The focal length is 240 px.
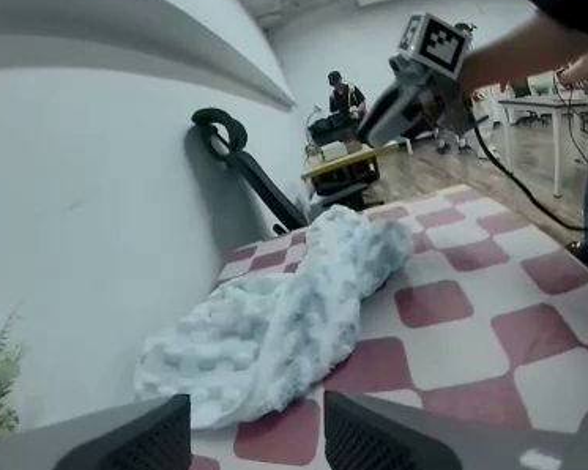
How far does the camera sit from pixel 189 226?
57.3cm

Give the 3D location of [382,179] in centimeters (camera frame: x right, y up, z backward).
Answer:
(123.9, 80.2, -333.9)

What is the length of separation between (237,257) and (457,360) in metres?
0.504

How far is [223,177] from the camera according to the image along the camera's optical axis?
846 mm

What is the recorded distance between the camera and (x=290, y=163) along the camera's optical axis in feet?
7.473

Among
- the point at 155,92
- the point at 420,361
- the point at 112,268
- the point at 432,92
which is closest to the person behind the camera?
the point at 420,361

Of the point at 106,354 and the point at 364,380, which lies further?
the point at 106,354

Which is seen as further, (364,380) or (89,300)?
(89,300)

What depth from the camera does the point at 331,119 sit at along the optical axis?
240.8 cm

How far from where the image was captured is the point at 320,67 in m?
4.141

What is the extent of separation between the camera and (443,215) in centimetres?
42.8

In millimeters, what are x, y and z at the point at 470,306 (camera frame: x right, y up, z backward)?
(200, -72, -232)

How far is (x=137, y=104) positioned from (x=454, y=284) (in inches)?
29.29

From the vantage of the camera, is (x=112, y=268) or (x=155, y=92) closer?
(x=112, y=268)

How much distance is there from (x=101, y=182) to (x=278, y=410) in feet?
1.524

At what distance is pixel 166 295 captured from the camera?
418 mm

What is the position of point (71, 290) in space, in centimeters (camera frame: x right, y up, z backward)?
(-31.3, -6.7, -24.4)

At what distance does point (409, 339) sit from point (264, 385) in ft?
0.514

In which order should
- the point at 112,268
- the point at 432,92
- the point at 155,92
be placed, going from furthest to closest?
the point at 155,92, the point at 112,268, the point at 432,92

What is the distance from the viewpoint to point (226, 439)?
174 mm

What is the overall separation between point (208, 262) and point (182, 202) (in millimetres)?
172

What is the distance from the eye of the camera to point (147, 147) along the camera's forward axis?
503mm

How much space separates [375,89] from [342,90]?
1.904 metres
